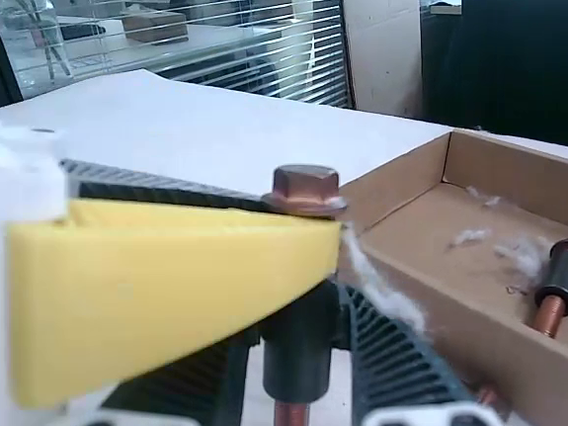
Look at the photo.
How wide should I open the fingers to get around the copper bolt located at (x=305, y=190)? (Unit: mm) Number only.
18
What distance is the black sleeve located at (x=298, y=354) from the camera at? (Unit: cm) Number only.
11.9
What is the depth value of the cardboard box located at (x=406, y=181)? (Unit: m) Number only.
0.319
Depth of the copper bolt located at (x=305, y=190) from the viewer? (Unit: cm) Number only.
11.5
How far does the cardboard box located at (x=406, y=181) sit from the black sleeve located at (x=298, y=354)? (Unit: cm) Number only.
22.1
